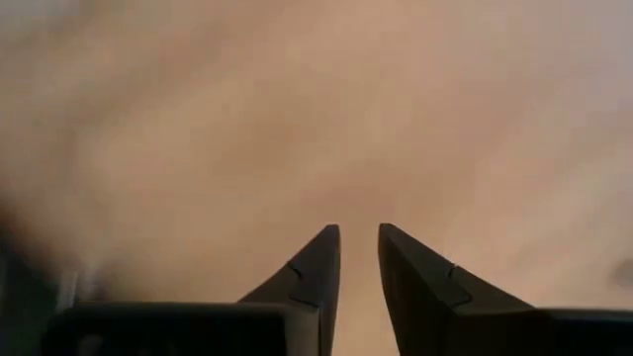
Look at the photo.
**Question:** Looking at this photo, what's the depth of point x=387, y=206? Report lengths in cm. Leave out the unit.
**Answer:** 22.3

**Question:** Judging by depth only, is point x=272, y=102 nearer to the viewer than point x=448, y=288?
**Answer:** nope

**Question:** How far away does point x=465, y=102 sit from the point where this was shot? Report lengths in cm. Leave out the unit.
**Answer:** 21.1

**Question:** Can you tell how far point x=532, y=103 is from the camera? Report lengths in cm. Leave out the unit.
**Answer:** 22.0

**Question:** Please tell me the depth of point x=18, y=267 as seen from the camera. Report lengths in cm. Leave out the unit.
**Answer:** 18.9

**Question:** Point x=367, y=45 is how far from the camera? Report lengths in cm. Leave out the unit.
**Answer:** 18.9

